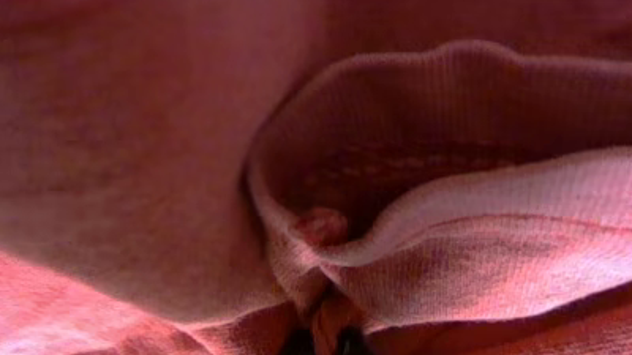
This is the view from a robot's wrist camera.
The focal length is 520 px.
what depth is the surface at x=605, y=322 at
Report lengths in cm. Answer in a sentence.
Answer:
The surface at x=605, y=322 is at a depth of 8.4cm.
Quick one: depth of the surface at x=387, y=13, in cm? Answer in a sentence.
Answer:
From the lens, the surface at x=387, y=13 is about 6.6cm away.
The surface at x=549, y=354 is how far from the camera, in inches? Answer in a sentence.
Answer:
The surface at x=549, y=354 has a depth from the camera of 3.4in.
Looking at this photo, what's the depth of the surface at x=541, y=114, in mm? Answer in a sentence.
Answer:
The distance from the camera to the surface at x=541, y=114 is 69mm.
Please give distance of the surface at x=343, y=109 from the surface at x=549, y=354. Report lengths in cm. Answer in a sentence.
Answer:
In the real scene, the surface at x=343, y=109 and the surface at x=549, y=354 are separated by 5.6cm, point to point.
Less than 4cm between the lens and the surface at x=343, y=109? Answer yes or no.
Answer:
No
